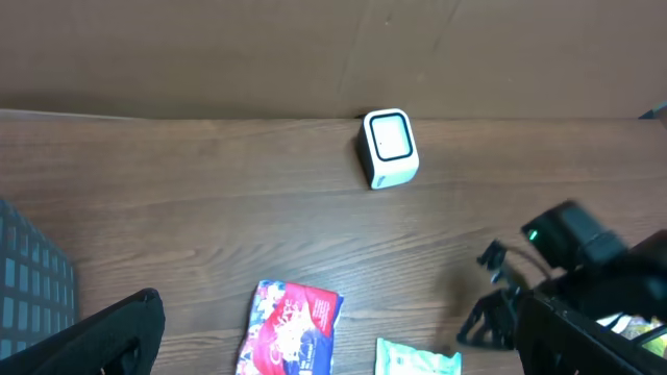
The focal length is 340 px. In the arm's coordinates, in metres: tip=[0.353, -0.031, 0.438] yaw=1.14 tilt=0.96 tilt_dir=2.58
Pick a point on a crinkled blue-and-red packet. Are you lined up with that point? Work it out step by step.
Crinkled blue-and-red packet: at (288, 343)
Spot straight below the gripper: (274, 355)
Offset right in the picture ≈ 0.016 m
Offset up in the picture ≈ 0.014 m
Picture right, in the arm's axes = (cos(yaw), sin(yaw)) = (cos(1.14), sin(1.14)) = (0.418, 0.909)
Picture up, in the arm's axes = (-sin(yaw), cos(yaw)) = (-0.909, 0.418)
Move = offset right · picture right + offset up · picture up = 0.016 · (0.418, 0.909) + 0.014 · (-0.909, 0.418) = (-0.006, 0.020) m
New position = tip + move = (0.353, -0.031) + (-0.006, 0.020) = (0.347, -0.011) m
Distance to move = √((-0.006)² + 0.020²) = 0.021 m
Lined up (within 0.02 m)? 0.021 ≥ 0.02, so no
